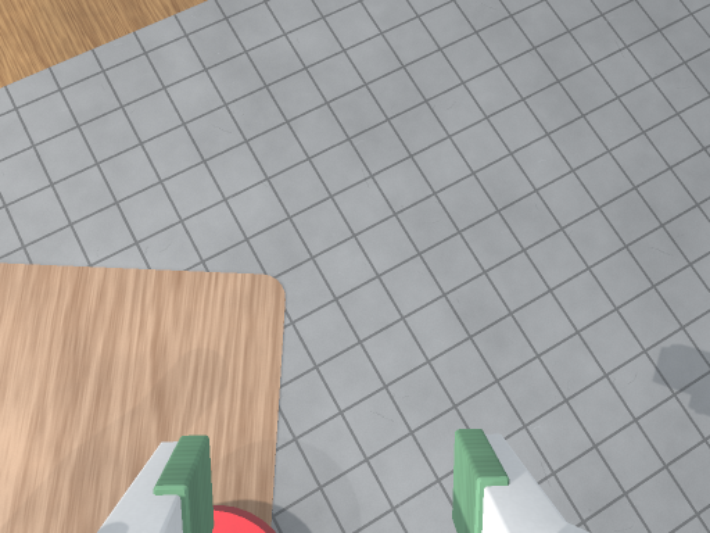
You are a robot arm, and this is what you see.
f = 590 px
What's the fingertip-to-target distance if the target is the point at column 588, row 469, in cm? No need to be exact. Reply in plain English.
The point at column 588, row 469 is 31cm away.
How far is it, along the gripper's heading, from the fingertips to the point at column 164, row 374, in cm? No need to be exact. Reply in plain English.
25cm or so.
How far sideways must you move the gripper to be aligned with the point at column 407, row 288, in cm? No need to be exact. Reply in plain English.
That's 5cm to the right.
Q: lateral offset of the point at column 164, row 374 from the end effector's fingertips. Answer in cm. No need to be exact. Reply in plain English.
Estimate: 11cm to the left.
